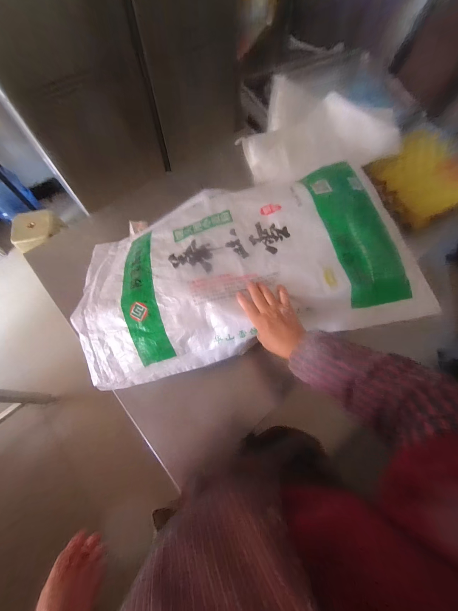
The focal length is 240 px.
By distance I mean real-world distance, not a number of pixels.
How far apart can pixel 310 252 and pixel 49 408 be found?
1481 mm

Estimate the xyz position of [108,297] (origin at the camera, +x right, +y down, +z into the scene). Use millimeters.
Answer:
(-270, -18, 540)

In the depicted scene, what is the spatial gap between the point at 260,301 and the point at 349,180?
1.347 ft

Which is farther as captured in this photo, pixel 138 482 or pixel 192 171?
pixel 192 171

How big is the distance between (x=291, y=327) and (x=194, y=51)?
7.308 feet

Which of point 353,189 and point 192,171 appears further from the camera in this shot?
point 192,171

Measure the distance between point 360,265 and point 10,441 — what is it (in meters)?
1.628

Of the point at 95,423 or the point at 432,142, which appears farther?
the point at 95,423

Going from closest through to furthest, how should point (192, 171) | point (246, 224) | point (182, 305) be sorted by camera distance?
point (182, 305)
point (246, 224)
point (192, 171)

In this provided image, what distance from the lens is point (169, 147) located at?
2.037 meters

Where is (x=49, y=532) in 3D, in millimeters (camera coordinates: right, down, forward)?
(-870, 1098, 1158)

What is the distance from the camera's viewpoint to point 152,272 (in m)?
0.540

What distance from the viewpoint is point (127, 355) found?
530 mm

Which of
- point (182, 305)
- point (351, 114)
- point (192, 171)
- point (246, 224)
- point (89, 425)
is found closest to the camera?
point (182, 305)

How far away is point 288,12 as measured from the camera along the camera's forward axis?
149.0cm

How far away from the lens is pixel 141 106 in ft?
5.387

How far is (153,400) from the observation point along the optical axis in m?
0.564

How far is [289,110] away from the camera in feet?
2.461

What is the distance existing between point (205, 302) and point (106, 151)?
1.887m

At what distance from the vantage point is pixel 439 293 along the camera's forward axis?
163.3 centimetres

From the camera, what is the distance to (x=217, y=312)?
0.496 meters

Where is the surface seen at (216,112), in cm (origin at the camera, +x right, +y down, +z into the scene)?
(-10.5, -156.6, 194.3)

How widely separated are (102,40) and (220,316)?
1.926 meters
